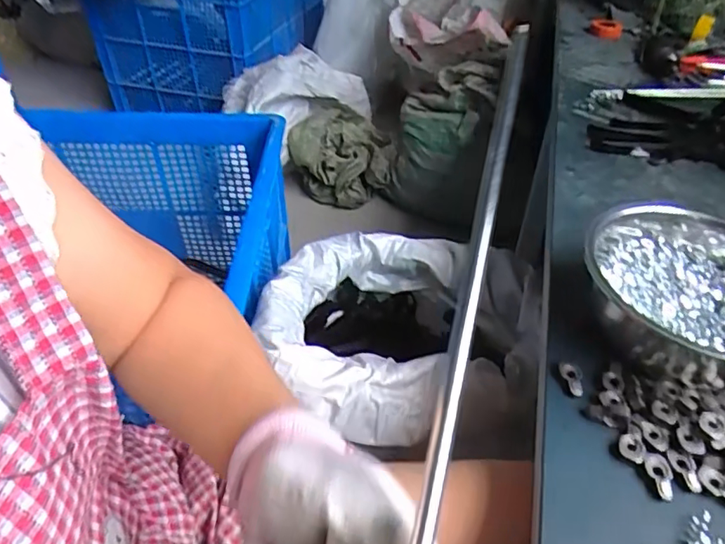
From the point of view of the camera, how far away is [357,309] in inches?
33.74

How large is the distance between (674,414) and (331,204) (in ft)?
4.207

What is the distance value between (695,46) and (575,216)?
1.681ft

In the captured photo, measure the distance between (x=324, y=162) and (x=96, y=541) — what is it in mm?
1343

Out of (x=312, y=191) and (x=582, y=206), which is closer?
(x=582, y=206)

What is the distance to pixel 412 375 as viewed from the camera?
586 mm

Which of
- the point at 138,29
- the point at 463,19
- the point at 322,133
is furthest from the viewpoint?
the point at 138,29

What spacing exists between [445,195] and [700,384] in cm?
104.9

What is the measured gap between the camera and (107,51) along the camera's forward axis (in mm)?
1921

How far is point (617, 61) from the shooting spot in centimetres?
83.8

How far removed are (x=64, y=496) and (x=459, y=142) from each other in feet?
3.855

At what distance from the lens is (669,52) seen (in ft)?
2.623

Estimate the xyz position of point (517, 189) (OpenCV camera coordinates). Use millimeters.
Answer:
(378, -201, 1286)

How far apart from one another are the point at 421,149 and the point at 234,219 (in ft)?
1.896

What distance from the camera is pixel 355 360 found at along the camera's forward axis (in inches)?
23.08

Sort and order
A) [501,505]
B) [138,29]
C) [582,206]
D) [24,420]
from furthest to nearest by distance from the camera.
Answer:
[138,29], [582,206], [501,505], [24,420]

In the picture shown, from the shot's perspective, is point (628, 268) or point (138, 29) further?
point (138, 29)

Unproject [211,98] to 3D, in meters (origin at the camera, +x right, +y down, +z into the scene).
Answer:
(-0.496, -0.575, 1.807)

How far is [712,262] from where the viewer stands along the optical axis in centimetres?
46.5

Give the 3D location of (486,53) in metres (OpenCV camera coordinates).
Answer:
(0.281, -0.493, 1.198)

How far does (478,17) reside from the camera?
1007mm

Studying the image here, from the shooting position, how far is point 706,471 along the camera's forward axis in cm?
35.3

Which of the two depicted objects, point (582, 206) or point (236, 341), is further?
point (582, 206)
